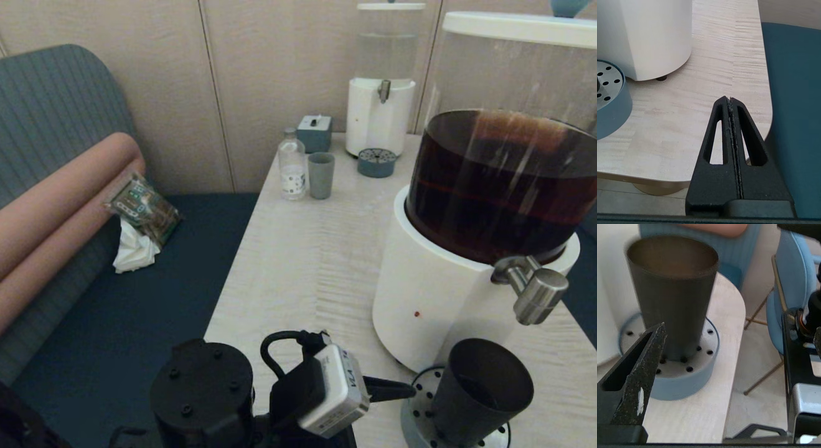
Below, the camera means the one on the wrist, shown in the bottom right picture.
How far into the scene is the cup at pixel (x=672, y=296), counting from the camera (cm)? ~16.0 centimetres
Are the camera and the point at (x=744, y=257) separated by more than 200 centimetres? No
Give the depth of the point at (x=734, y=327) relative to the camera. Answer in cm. ~35.9 centimetres
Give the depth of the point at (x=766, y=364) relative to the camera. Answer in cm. ~127.0 centimetres
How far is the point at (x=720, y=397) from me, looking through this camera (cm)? ~26.0 centimetres
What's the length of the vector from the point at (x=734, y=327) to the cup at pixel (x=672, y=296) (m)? ~0.213 metres
